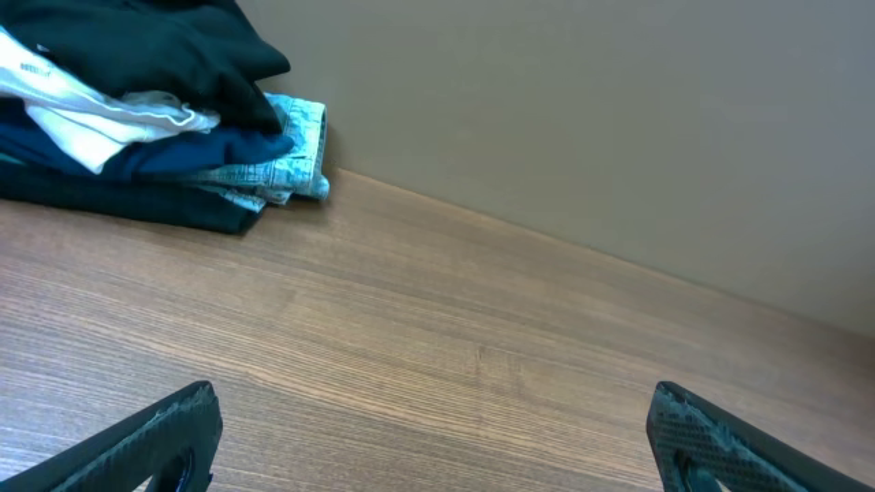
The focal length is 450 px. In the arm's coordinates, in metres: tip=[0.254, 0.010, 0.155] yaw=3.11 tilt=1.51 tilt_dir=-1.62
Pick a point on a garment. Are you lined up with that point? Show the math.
Garment: pixel (183, 48)
Where the gripper would land if lowered straight down: below the image
Offset right in the image ≈ -0.204 m
Offset up in the image ≈ 0.311 m
Image right, in the arm's axes = (cos(yaw), sin(yaw)) = (cos(3.11), sin(3.11)) = (-1.000, 0.032)
Image up, in the arm's axes = (-sin(yaw), cos(yaw)) = (-0.032, -1.000)
Move = offset right · image right + offset up · image up = -0.204 · (-1.000, 0.032) + 0.311 · (-0.032, -1.000) = (0.194, -0.318) m
Target = tip + move = (0.254, 0.010) + (0.194, -0.318) = (0.448, -0.308) m
Distance to move = √(0.194² + (-0.318)²) = 0.373 m
Lined up (within 0.02 m)? 0.373 ≥ 0.02, so no
